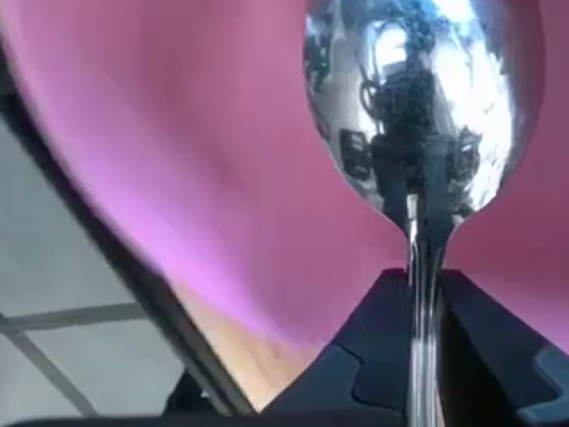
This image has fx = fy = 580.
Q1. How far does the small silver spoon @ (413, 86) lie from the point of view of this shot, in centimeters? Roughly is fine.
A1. roughly 10 centimeters

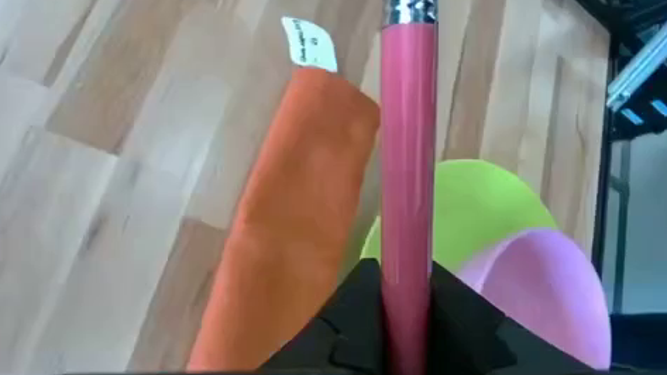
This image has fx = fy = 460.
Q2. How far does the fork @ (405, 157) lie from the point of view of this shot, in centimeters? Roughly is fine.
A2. roughly 8 centimeters

